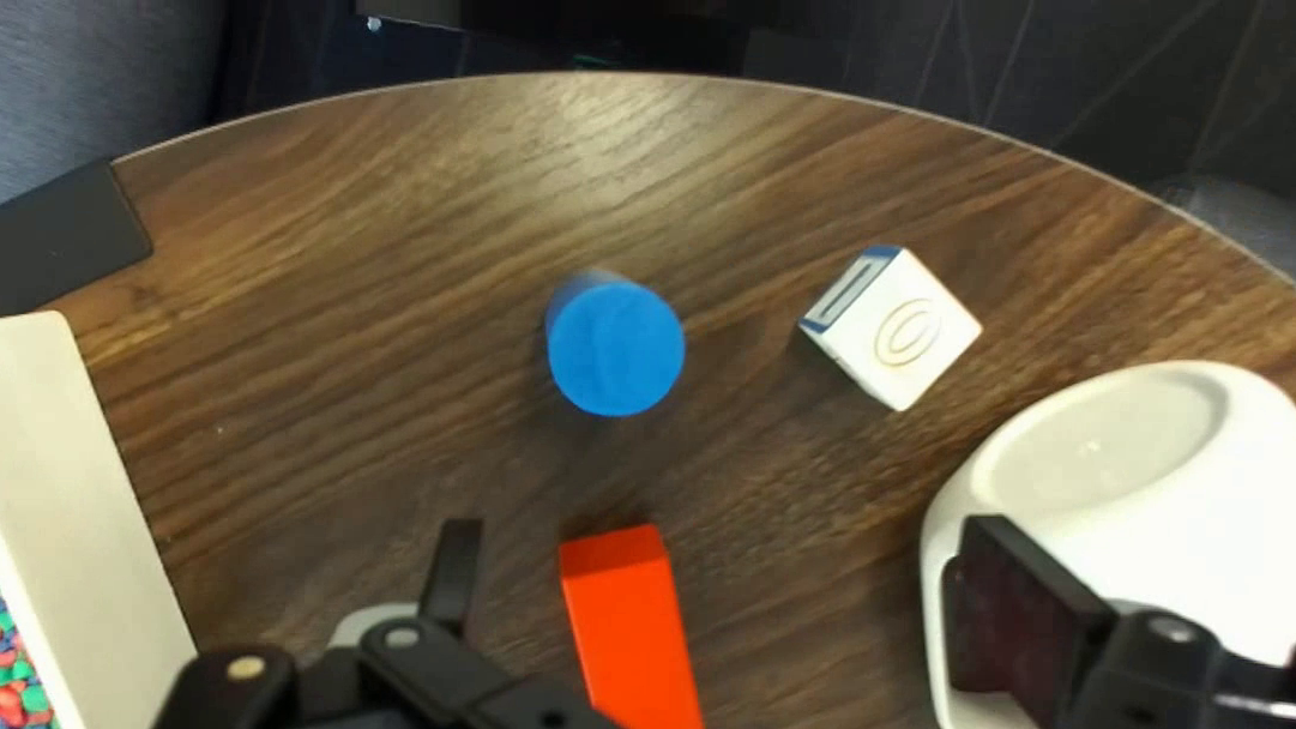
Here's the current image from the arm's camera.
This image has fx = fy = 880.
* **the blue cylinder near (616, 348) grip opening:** 3 cm
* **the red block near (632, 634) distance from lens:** 24 cm
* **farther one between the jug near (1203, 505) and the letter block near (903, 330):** the letter block
